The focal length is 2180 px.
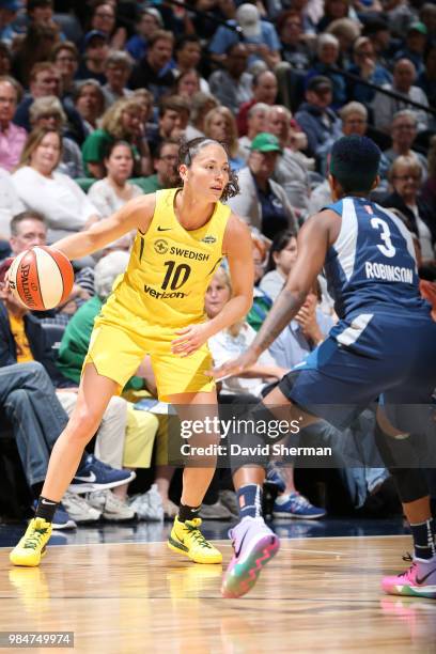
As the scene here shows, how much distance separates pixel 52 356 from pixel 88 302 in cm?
38

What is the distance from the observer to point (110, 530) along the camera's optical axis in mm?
11453

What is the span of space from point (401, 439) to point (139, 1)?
55.9ft

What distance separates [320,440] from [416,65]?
14981 mm

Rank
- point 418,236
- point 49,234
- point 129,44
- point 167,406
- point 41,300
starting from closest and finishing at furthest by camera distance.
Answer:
point 41,300, point 167,406, point 49,234, point 418,236, point 129,44

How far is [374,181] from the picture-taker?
320 inches

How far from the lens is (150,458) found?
1252 centimetres

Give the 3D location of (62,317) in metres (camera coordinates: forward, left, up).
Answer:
(13.67, 0.98, 0.06)

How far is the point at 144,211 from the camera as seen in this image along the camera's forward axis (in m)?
8.73

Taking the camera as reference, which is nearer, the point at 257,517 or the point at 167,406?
the point at 257,517

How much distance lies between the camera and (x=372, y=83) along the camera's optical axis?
25094mm

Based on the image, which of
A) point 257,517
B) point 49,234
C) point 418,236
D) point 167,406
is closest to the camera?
point 257,517

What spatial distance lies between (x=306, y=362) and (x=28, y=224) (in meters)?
5.35

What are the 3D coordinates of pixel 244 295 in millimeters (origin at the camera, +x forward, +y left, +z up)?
(8797, -106, 127)

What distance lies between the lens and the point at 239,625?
621 cm

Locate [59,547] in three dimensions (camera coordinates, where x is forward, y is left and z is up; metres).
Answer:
(9.84, 0.72, -1.00)

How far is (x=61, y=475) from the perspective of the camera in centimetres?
882

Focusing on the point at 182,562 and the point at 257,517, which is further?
the point at 182,562

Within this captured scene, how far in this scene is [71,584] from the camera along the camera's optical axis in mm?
7703

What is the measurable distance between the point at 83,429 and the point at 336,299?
142 centimetres

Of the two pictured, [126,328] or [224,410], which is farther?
[224,410]

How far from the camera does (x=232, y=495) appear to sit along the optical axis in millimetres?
13383

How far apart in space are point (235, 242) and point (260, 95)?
39.5 ft
